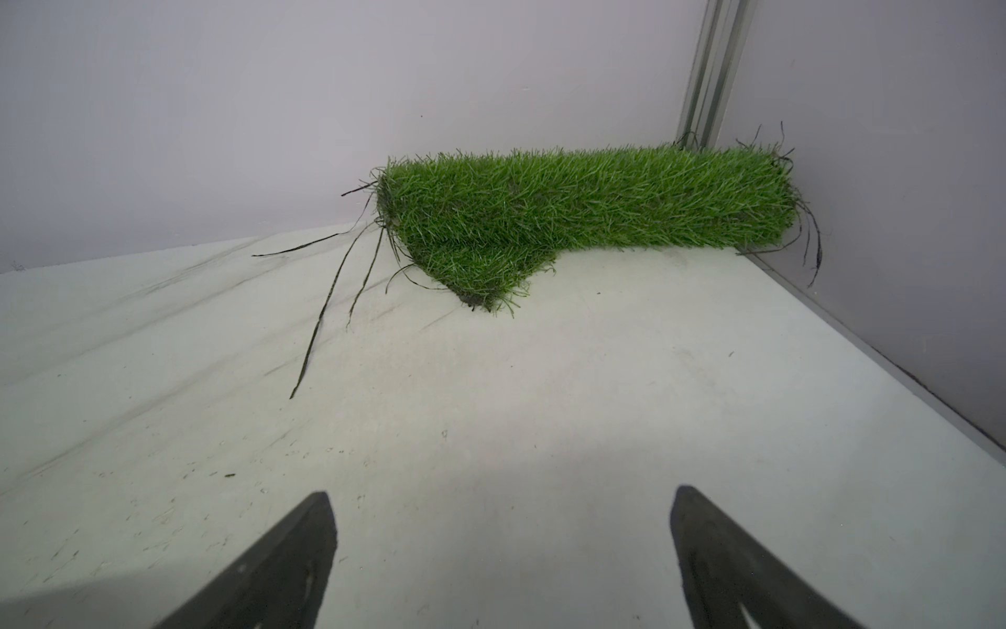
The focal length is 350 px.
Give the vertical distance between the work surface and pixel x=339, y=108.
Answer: 95 mm
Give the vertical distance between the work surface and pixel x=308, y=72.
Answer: 124 mm
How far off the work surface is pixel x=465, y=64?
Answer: 120 mm
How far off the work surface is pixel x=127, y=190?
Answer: 45 mm
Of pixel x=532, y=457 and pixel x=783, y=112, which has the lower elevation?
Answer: pixel x=532, y=457
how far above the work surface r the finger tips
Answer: 73 mm
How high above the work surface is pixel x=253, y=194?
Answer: 27 mm
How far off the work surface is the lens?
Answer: 173 mm
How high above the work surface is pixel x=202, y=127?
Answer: 91 mm
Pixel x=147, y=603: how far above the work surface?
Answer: 0 mm
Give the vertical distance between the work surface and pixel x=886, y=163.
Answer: 73 mm
